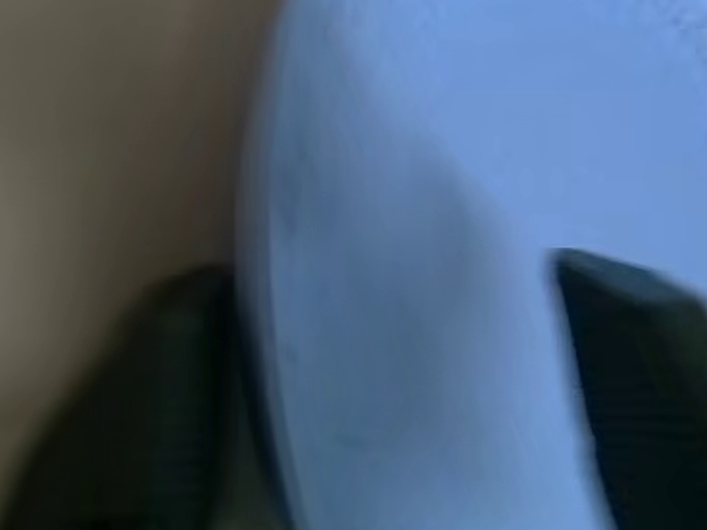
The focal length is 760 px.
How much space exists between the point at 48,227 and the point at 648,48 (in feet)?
0.47

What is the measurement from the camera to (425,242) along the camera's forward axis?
0.400ft

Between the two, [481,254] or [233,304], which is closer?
[233,304]

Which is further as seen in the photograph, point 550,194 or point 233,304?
point 550,194

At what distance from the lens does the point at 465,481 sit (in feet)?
0.39

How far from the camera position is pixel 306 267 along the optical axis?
10.4cm

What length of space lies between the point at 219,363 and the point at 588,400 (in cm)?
4.4

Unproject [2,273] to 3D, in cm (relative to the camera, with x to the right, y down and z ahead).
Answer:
(-4.2, 0.1, 8.9)

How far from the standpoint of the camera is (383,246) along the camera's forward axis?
0.12 m

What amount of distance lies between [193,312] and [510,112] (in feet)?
0.29

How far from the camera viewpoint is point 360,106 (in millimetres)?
118

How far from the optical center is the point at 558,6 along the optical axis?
157 millimetres

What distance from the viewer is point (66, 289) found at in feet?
0.30

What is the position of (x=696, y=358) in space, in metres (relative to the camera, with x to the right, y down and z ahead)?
(0.033, 0.009, 0.075)

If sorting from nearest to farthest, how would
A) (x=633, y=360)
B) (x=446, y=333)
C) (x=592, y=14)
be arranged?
(x=633, y=360) < (x=446, y=333) < (x=592, y=14)

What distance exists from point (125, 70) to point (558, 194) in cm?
8.7

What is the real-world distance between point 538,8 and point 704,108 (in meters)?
0.06

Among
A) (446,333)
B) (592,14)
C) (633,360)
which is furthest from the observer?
(592,14)

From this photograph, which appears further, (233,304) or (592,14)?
(592,14)

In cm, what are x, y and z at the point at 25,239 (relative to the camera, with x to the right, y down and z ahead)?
(-4.0, -0.3, 9.1)

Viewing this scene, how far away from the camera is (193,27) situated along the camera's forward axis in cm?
10.8

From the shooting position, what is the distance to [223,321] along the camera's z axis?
0.282ft

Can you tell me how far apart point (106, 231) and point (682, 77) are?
14.8 cm
